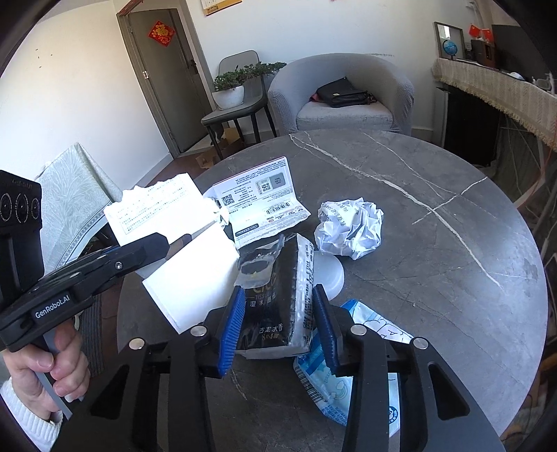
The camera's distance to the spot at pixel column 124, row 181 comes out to 1662 mm.
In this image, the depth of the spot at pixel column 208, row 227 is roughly 160 mm.
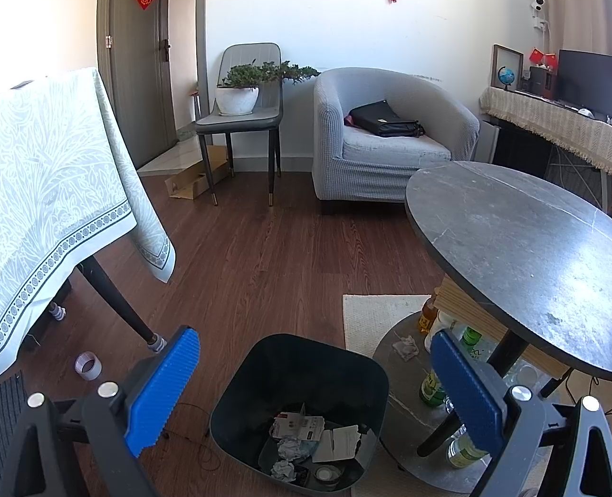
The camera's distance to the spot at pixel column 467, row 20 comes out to 1144 mm.
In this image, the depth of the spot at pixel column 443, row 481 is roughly 347 mm.
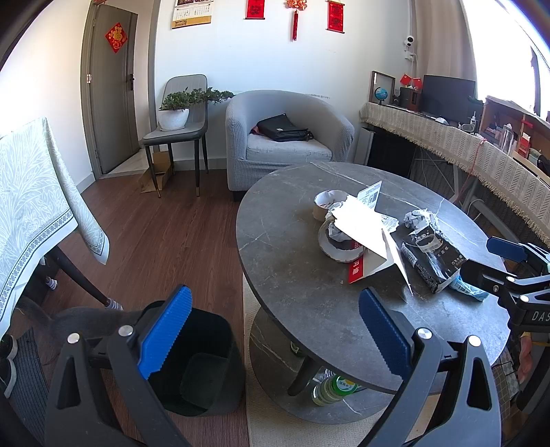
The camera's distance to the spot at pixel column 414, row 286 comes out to 181 mm.
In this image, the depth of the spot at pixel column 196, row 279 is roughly 804 mm.
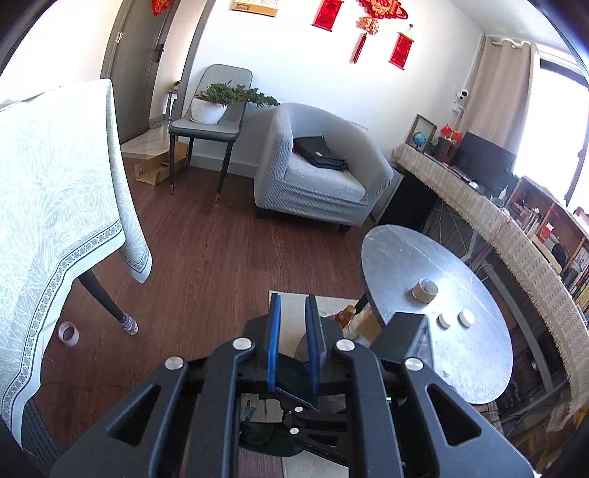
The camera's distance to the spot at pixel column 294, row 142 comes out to 1375 mm.
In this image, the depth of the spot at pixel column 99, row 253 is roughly 273 mm.
